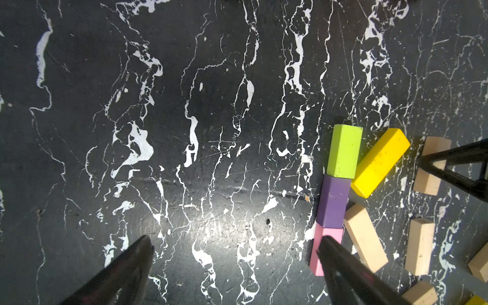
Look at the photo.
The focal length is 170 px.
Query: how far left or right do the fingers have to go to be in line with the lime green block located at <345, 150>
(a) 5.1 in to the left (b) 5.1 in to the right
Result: b
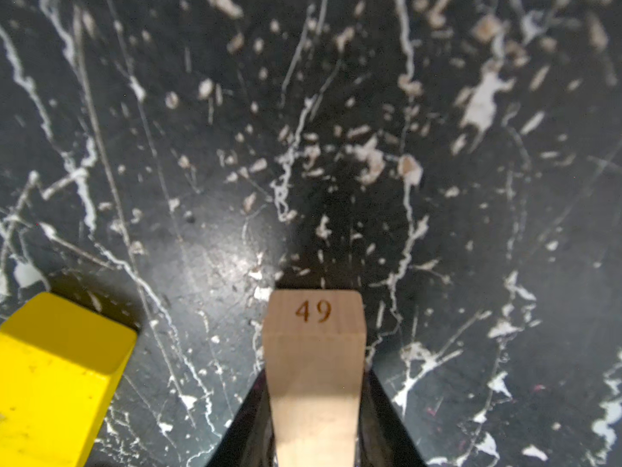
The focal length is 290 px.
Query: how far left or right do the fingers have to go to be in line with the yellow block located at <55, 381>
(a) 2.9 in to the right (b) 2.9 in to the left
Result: b
